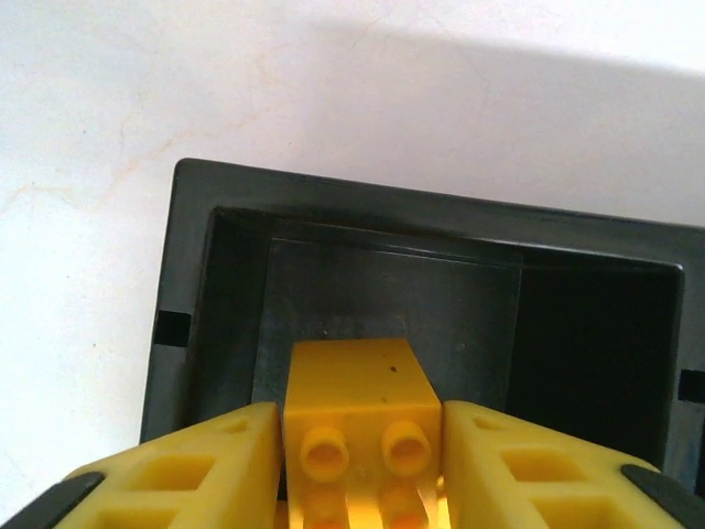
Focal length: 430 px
What horizontal-and-vertical displacement aligns the gripper with the yellow brick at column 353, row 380? [mm]
Left 2 millimeters, then up 11 millimeters.
In this picture, how far from the camera is the yellow brick? [mm]
91 millimeters.
